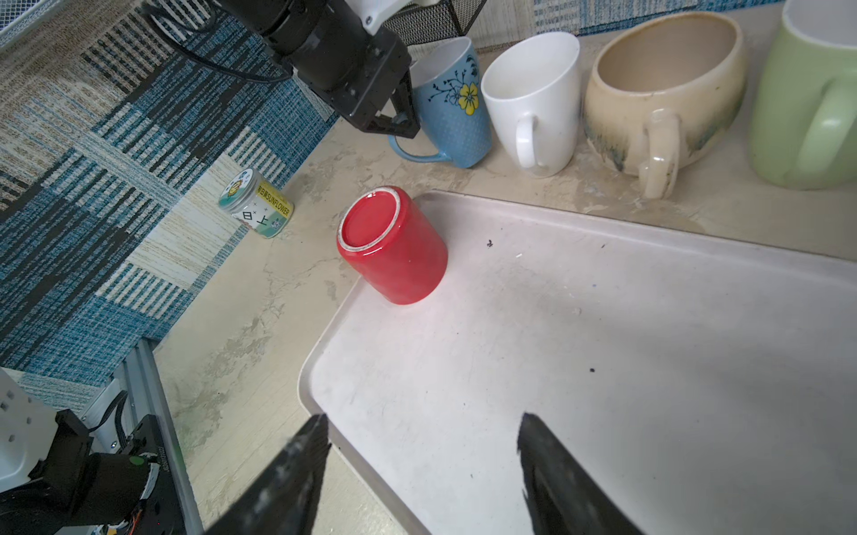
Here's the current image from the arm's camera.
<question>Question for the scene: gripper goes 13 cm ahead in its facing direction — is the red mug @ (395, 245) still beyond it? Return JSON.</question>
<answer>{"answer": true}</answer>
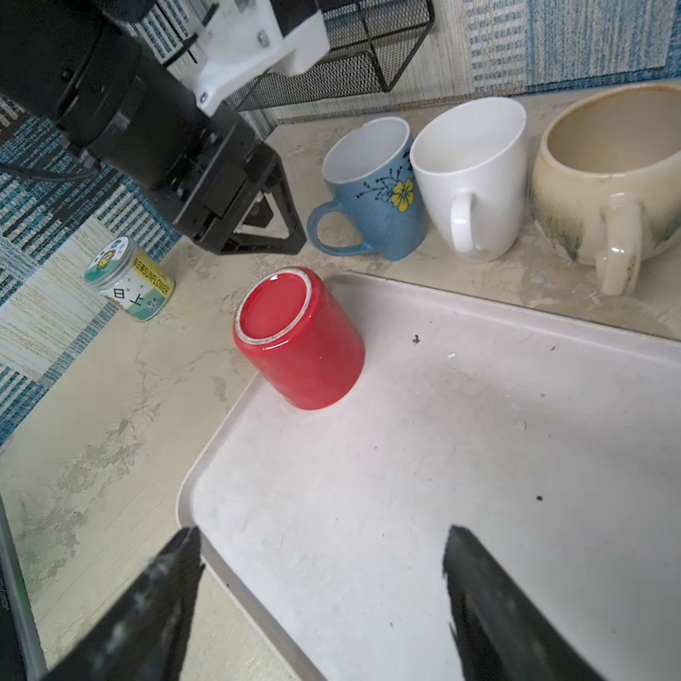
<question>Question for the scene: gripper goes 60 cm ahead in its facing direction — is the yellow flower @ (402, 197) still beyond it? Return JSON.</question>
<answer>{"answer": false}</answer>
